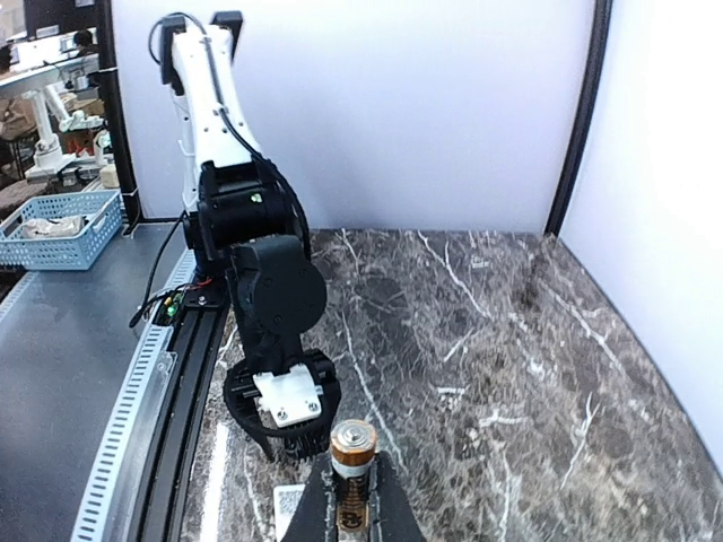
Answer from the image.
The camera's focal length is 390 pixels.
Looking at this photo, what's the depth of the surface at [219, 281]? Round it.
About 0.63m
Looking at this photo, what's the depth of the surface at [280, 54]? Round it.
About 0.64m
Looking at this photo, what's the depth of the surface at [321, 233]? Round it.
About 0.80m
